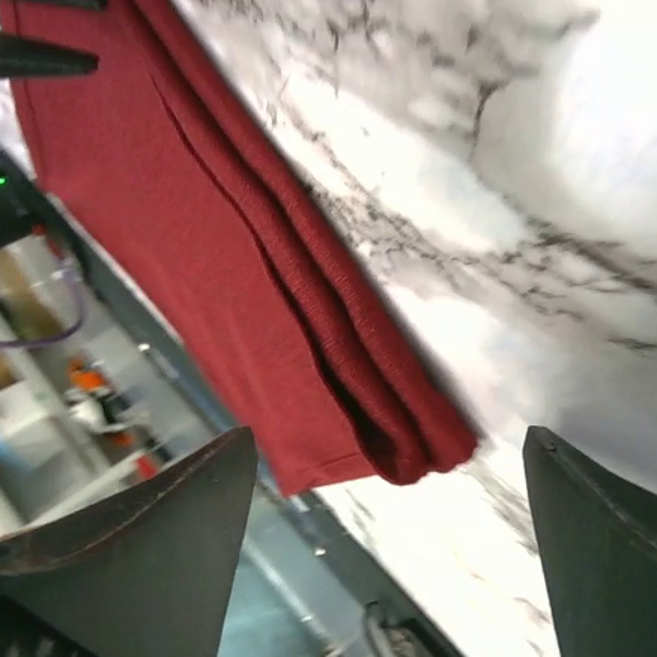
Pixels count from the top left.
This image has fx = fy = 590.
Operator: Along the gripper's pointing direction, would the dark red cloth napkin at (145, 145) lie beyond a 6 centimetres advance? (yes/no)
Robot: Yes.
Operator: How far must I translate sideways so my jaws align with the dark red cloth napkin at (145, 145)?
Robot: 3.8 inches to the left.
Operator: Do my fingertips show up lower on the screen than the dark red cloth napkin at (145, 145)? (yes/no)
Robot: Yes.
